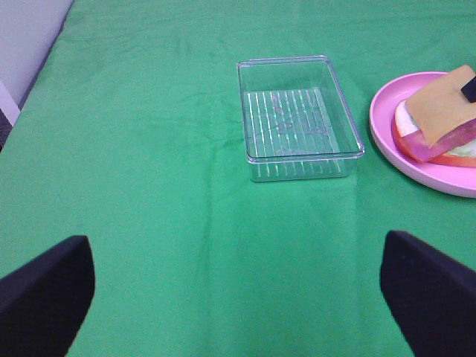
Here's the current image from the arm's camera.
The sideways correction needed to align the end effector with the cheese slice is 244 mm to the right.
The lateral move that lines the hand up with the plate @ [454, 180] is 262 mm to the right.
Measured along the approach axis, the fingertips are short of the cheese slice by 328 mm.
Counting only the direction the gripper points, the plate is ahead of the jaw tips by 297 mm.
